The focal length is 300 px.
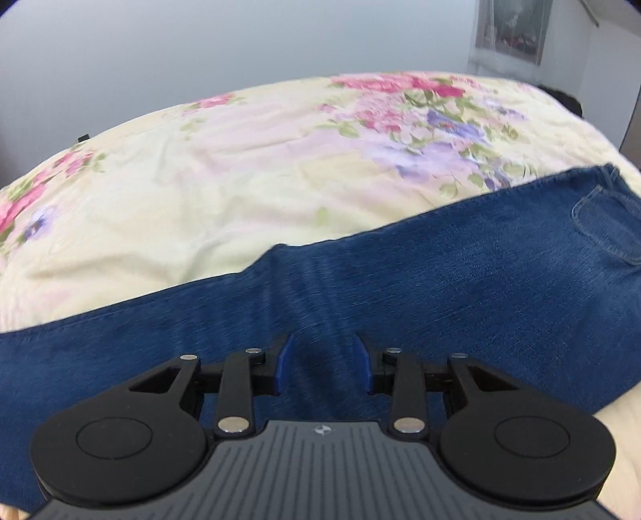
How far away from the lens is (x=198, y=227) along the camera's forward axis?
26.5cm

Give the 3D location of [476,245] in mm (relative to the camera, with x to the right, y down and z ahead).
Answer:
(139, -20, 242)

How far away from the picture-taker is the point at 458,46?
1.42 meters

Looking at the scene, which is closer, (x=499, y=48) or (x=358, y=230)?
(x=358, y=230)

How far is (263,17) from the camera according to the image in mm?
1083

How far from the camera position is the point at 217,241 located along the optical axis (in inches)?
10.02

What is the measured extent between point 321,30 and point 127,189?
1478mm

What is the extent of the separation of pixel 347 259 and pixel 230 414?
0.18m

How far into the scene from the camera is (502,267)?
224 millimetres

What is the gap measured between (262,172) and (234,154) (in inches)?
2.36

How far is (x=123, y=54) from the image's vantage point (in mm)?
978

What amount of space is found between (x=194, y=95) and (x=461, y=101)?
4.602 ft

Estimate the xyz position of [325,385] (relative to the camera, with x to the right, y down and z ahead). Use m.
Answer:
(0.003, 0.073, 0.173)

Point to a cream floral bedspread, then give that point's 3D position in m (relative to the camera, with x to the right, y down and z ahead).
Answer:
(200,180), at (-0.139, -0.099, 0.312)

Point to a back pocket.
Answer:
(604,230)

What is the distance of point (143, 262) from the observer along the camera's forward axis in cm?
23.7

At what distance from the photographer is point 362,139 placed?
35.6 cm

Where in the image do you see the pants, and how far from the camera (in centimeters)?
(400, 288), 21.6 centimeters

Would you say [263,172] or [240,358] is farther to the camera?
[263,172]

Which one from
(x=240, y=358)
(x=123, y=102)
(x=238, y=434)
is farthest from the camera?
(x=123, y=102)
